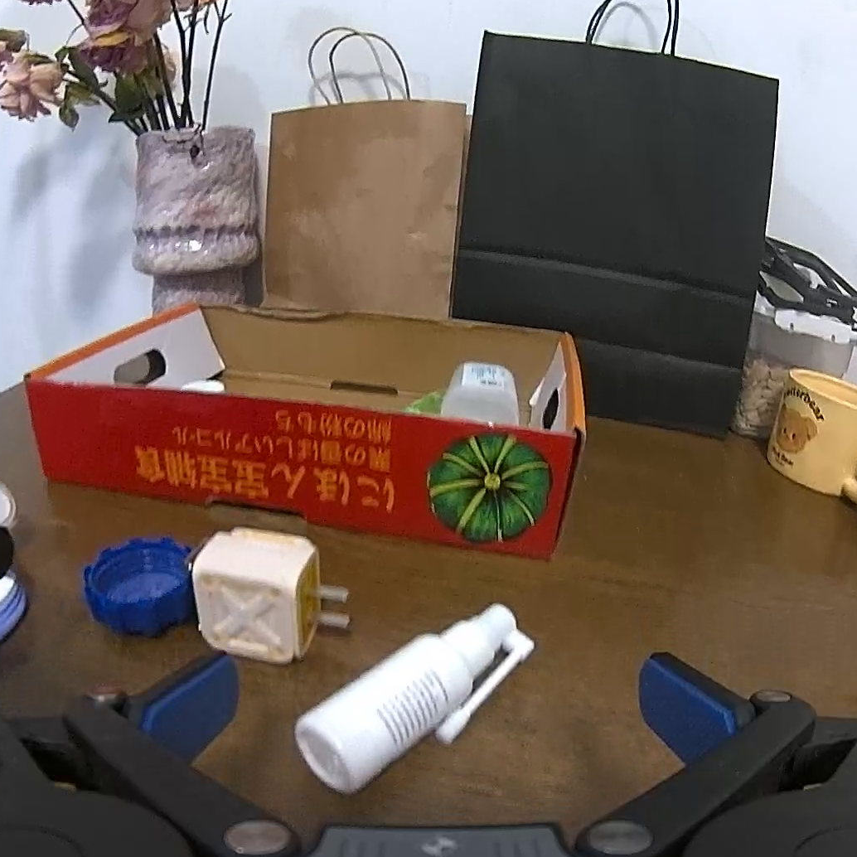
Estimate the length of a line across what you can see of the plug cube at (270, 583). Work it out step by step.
True span ≈ 5.0 cm
Opposite edges: (261, 660), (277, 532)
Apparent span = √((277 - 261)² + (660 - 532)²) = 129 px
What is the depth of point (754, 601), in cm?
29.0
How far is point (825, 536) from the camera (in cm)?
35.9
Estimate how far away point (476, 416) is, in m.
0.330
